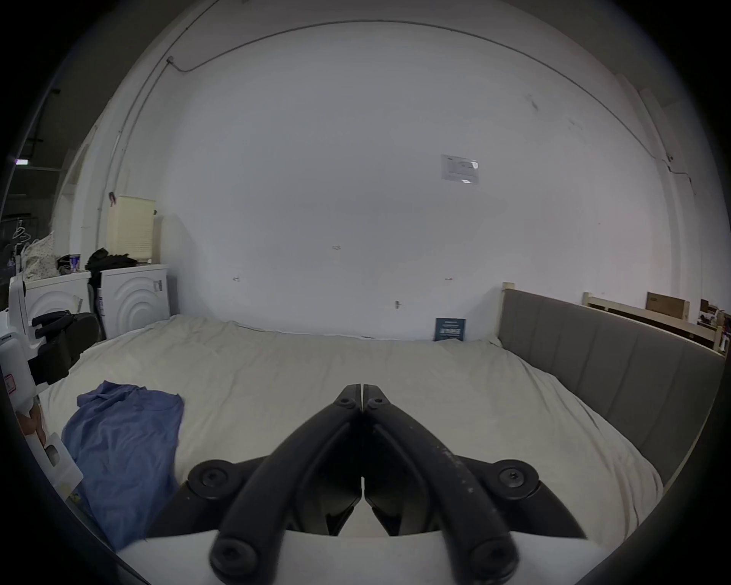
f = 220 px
I want to know how far pixel column 338, row 165 is from the camera. Report lengths in inches. Tell me briefly.
It's roughly 42.2 in from the lens.
Tell me how much more distant pixel column 341, row 216 is than pixel column 202, row 386. Report lengths in inches. Tell me briefly.
It's 24.6 in deeper.
how far past pixel column 403, row 346 is pixel column 187, row 257, depth-wise
Report lengths in inches. Tell me briefly.
Roughly 7.7 in.
